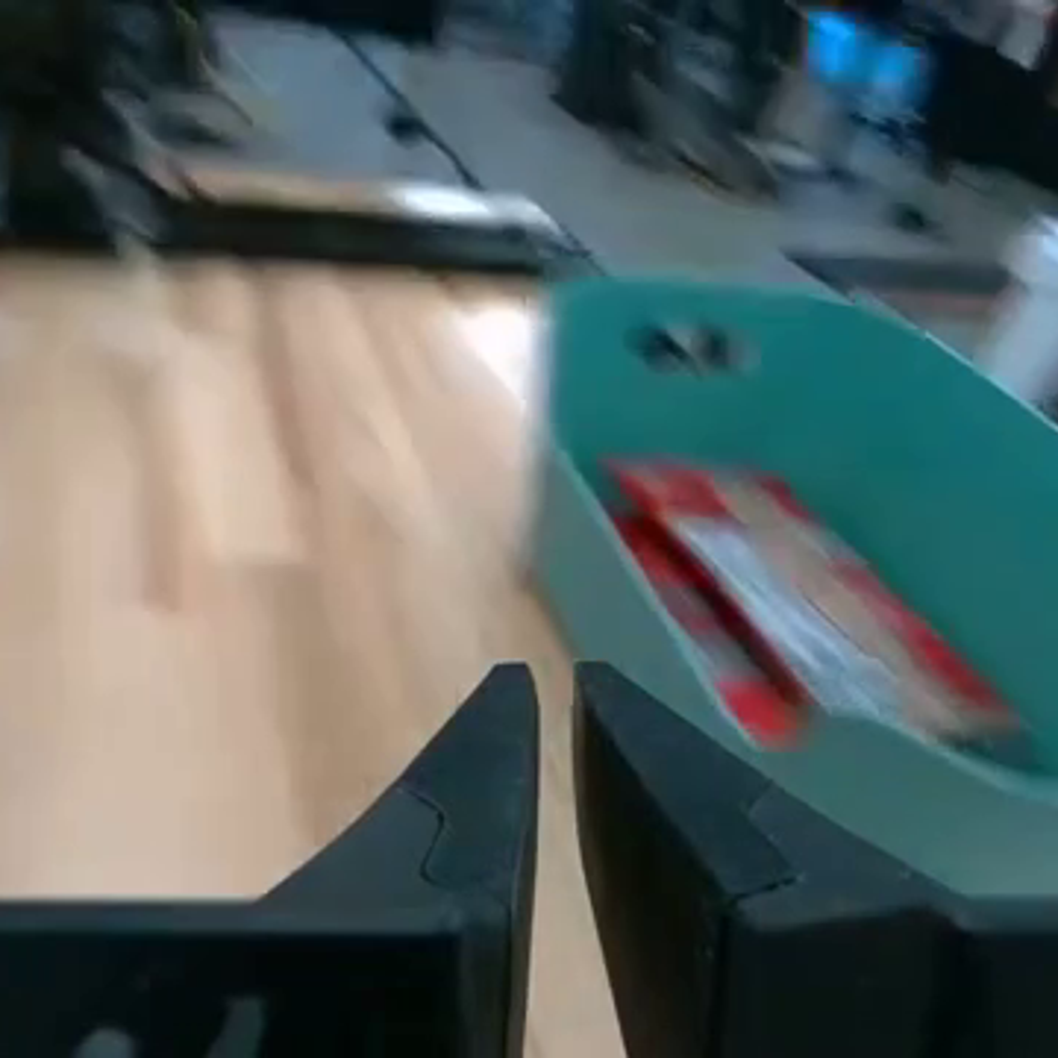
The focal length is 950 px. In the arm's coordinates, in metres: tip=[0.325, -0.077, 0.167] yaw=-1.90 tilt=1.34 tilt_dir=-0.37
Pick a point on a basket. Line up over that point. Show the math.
Basket: pixel (950, 794)
Where the gripper would land: below the picture
Offset right in the picture ≈ 0.112 m
Offset up in the picture ≈ 0.064 m
Picture right, in the arm's axes = (cos(yaw), sin(yaw)) = (cos(-1.90), sin(-1.90)) = (-0.323, -0.946)
Picture up, in the arm's axes = (-sin(yaw), cos(yaw)) = (0.946, -0.323)
Move = offset right × picture right + offset up × picture up = 0.112 × (-0.323, -0.946) + 0.064 × (0.946, -0.323) = (0.024, -0.127) m
New position = tip + move = (0.325, -0.077) + (0.024, -0.127) = (0.349, -0.204) m
Length of the move = √(0.024² + (-0.127)²) = 0.129 m
Lined up already (within 0.02 m)? 0.129 ≥ 0.02, so no
